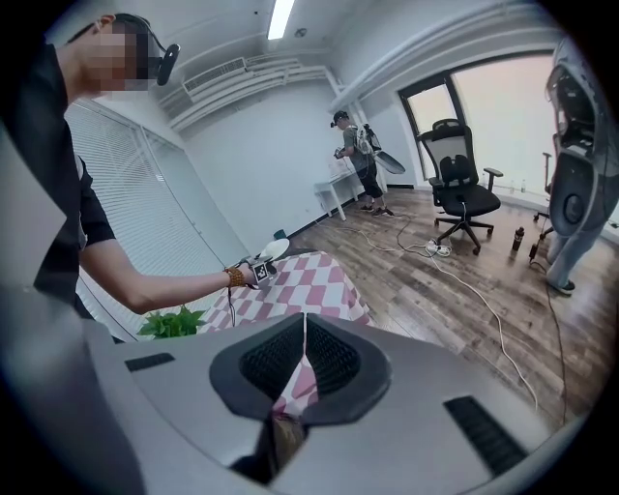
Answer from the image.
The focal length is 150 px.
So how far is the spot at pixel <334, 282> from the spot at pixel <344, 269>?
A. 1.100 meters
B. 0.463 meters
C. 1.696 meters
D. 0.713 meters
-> A
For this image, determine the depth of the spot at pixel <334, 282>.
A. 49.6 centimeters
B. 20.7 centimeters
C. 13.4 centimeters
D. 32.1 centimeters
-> A
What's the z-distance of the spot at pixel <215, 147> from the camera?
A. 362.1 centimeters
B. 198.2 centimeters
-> B
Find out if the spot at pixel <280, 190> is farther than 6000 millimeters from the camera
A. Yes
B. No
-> B
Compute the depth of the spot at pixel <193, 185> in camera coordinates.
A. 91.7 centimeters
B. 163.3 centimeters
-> B
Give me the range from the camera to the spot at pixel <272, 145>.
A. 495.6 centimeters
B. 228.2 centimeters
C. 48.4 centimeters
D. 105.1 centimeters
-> B
